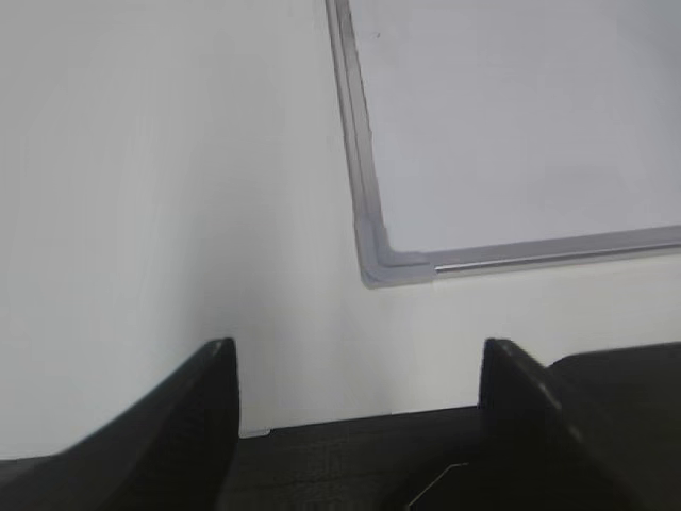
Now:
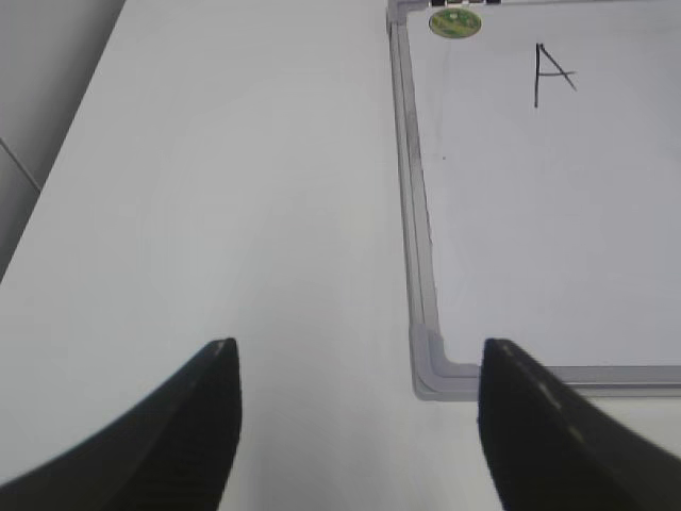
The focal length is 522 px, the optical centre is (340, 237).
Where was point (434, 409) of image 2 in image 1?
[382, 295]
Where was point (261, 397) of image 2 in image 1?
[217, 303]
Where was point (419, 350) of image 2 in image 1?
[365, 243]
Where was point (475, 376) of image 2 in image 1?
[418, 264]
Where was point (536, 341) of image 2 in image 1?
[473, 222]
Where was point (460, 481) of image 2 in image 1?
[407, 356]
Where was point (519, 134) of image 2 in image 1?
[456, 0]
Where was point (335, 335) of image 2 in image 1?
[283, 236]
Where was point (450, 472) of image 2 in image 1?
[398, 349]
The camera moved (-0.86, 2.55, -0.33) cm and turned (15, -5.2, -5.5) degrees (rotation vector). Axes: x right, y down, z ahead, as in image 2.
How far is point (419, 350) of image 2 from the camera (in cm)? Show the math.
Match in image 1: (365, 243)
Lens distortion: small
Without the rotation = (365, 243) rotated by (-15, 5.2, 5.5) degrees = (407, 389)
Parallax in y = 389 - 350 = 39 px
Pixels from centre = 389 - 237 = 152 px
Depth = (focal length * move down - pixels from centre * move ahead) / parallax = (522 * 2.55 - 152 * (-0.33)) / 39 = (1331.1 - (-50.16)) / 39 = 1381.26 / 39 = 35.4 cm
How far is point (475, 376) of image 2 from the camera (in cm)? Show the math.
Match in image 1: (418, 264)
Lens distortion: small
Without the rotation = (418, 264) rotated by (-15, 5.2, 5.5) degrees = (463, 418)
Parallax in y = 418 - 376 = 42 px
Pixels from centre = 418 - 237 = 181 px
Depth = (focal length * move down - pixels from centre * move ahead) / parallax = (522 * 2.55 - 181 * (-0.33)) / 42 = (1331.1 - (-59.73)) / 42 = 1390.83 / 42 = 33.1 cm
